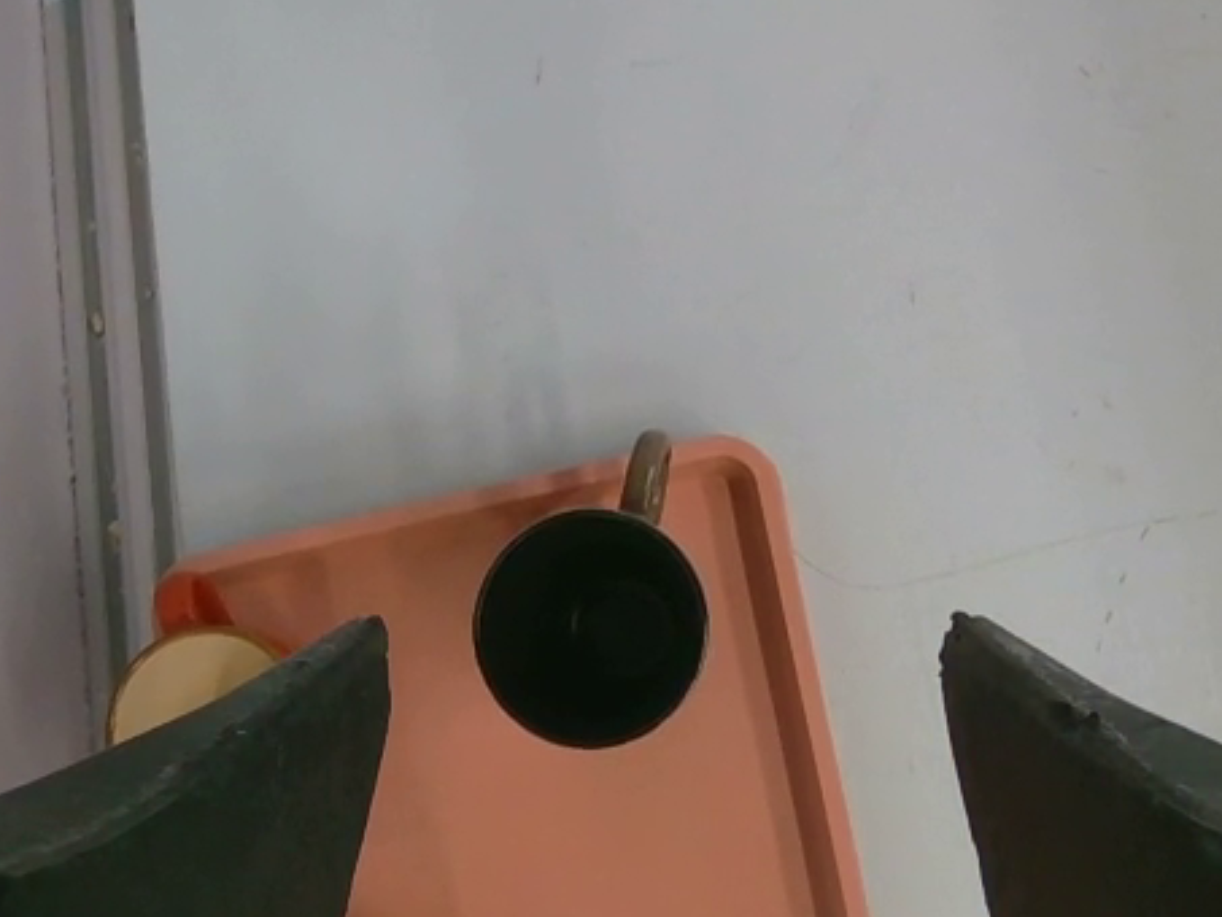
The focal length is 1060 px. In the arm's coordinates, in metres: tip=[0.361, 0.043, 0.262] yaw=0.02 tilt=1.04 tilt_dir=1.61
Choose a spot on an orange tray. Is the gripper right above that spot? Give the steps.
Orange tray: pixel (643, 912)
Where the gripper would land: (699, 663)
Offset right in the picture ≈ -0.025 m
Offset up in the picture ≈ -0.086 m
Picture right, in the arm's axes = (cos(yaw), sin(yaw)) = (cos(0.02), sin(0.02)) = (1.000, 0.020)
Picture up, in the arm's axes = (-sin(yaw), cos(yaw)) = (-0.020, 1.000)
Move = offset right * picture right + offset up * picture up = -0.025 * (1.000, 0.020) + (-0.086) * (-0.020, 1.000) = (-0.023, -0.086) m
Goal = tip + move = (0.361, 0.043) + (-0.023, -0.086) = (0.338, -0.043) m
Distance to move = sqrt((-0.023)^2 + (-0.086)^2) = 0.089 m
Lined up (within 0.02 m)? 0.089 >= 0.02, so no
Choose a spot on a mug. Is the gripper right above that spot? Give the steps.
Mug: pixel (594, 621)
Where the gripper would land: (699, 663)
Offset right in the picture ≈ -0.040 m
Offset up in the picture ≈ 0.017 m
Picture right, in the arm's axes = (cos(yaw), sin(yaw)) = (cos(0.02), sin(0.02)) = (1.000, 0.020)
Picture up, in the arm's axes = (-sin(yaw), cos(yaw)) = (-0.020, 1.000)
Move = offset right * picture right + offset up * picture up = -0.040 * (1.000, 0.020) + 0.017 * (-0.020, 1.000) = (-0.040, 0.016) m
Goal = tip + move = (0.361, 0.043) + (-0.040, 0.016) = (0.321, 0.059) m
Distance to move = sqrt((-0.040)^2 + 0.016^2) = 0.043 m
Lined up (within 0.02 m)? 0.043 >= 0.02, so no
